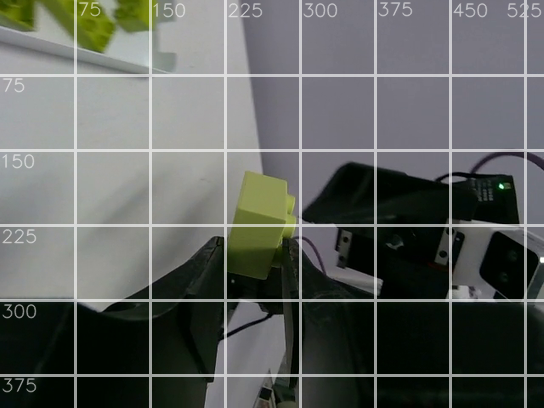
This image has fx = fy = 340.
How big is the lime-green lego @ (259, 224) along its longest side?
4.3 cm
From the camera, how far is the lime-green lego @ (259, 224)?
12.6 cm
